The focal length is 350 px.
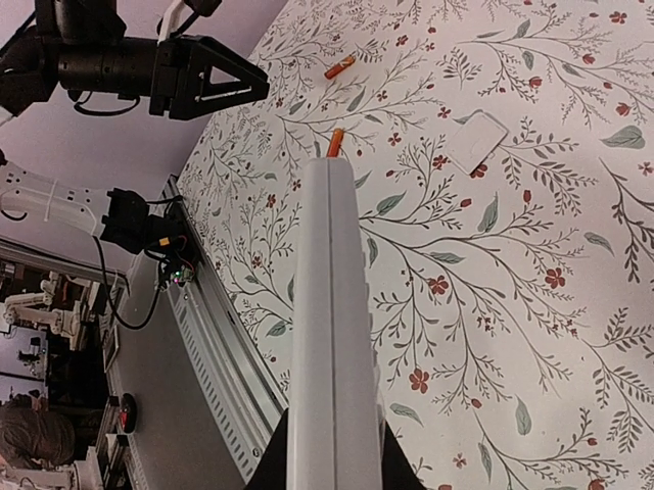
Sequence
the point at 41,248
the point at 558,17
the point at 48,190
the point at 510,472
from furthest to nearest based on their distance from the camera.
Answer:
the point at 41,248 → the point at 48,190 → the point at 558,17 → the point at 510,472

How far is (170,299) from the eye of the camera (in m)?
0.565

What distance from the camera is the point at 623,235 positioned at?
16.8 centimetres

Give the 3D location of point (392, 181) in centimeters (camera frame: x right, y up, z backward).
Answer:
(5.8, 5.6, -30.7)

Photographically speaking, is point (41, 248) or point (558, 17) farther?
point (41, 248)

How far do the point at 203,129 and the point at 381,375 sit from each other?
651mm

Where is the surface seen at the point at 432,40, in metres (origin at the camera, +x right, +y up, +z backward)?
(0.110, 0.214, -0.314)

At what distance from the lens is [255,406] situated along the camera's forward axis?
353mm

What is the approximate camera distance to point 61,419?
1.946 m

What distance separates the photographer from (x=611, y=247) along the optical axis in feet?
0.566

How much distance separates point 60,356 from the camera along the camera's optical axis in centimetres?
281.4

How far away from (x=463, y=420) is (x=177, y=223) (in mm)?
531

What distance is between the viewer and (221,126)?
1.982ft

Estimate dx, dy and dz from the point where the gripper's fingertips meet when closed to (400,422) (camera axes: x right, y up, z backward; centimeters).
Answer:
(5.4, -8.5, -14.9)

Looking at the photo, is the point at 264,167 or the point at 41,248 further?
the point at 41,248

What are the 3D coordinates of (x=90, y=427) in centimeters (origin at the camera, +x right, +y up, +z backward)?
(-209.9, -162.0, -227.9)

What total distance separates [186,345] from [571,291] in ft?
1.626

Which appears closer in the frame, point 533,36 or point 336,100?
point 533,36

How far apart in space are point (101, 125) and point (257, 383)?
1.928 ft

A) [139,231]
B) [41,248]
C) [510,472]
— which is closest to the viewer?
[510,472]

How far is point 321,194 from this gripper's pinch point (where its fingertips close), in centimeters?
6.7

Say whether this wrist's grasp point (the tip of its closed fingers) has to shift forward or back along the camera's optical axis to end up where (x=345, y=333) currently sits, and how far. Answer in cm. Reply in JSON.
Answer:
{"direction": "back", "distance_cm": 2.3}

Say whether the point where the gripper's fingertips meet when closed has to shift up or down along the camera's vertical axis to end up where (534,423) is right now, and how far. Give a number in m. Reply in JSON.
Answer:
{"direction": "down", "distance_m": 0.063}

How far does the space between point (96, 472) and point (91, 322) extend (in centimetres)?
62.5

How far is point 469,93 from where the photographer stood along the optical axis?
272mm

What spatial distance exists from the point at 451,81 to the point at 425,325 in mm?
220

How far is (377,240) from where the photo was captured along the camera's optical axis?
0.303 metres
